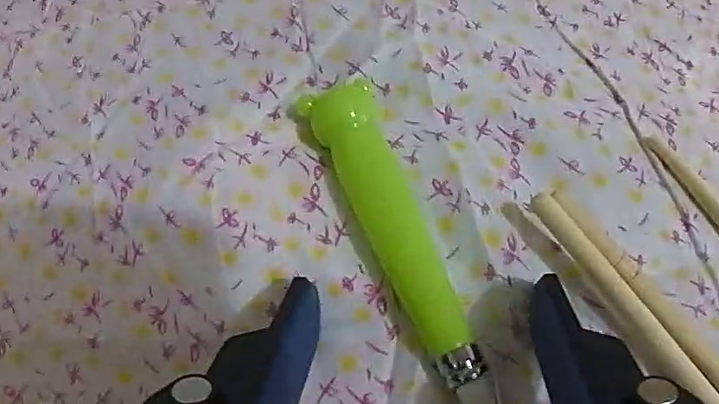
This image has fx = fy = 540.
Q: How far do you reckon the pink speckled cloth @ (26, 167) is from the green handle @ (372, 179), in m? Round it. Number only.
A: 0.11
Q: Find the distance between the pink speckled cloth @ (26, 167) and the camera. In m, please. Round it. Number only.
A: 0.13
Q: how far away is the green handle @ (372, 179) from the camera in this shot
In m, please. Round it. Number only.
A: 0.13
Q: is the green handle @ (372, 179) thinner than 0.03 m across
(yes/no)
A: Yes
